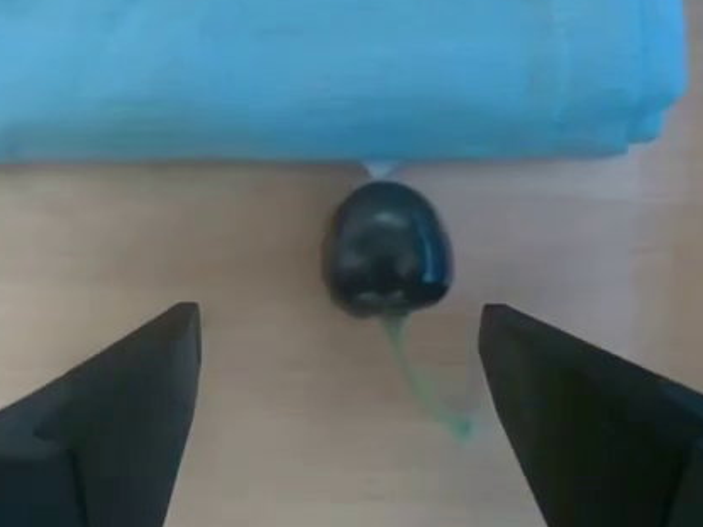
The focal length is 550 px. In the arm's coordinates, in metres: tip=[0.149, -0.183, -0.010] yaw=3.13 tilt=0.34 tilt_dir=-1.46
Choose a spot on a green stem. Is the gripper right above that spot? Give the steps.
Green stem: pixel (397, 334)
Where the gripper would land: (353, 325)
Error right in the image ≈ 0.009 m
Error up in the image ≈ -0.002 m
Image right, in the arm's axes = (cos(yaw), sin(yaw)) = (cos(3.13), sin(3.13)) = (-1.000, 0.012)
Image up, in the arm's axes = (-sin(yaw), cos(yaw)) = (-0.012, -1.000)
Move = error right × image right + error up × image up = 0.009 × (-1.000, 0.012) + (-0.002) × (-0.012, -1.000) = (-0.009, 0.002) m
Goal = tip + move = (0.149, -0.183) + (-0.009, 0.002) = (0.140, -0.181) m
Length of the move = √((-0.009)² + 0.002²) = 0.009 m
Lined up (within 0.02 m)? 0.009 < 0.02, so yes
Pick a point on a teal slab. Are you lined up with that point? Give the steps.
Teal slab: pixel (217, 36)
Where the gripper would land: (353, 325)
Error right in the image ≈ -0.028 m
Error up in the image ≈ 0.058 m
Image right, in the arm's axes = (cos(yaw), sin(yaw)) = (cos(3.13), sin(3.13)) = (-1.000, 0.012)
Image up, in the arm's axes = (-sin(yaw), cos(yaw)) = (-0.012, -1.000)
Move = error right × image right + error up × image up = -0.028 × (-1.000, 0.012) + 0.058 × (-0.012, -1.000) = (0.027, -0.058) m
Goal = tip + move = (0.149, -0.183) + (0.027, -0.058) = (0.176, -0.241) m
Length of the move = √(0.027² + (-0.058)²) = 0.064 m
Lined up (within 0.02 m)? 0.064 ≥ 0.02, so no
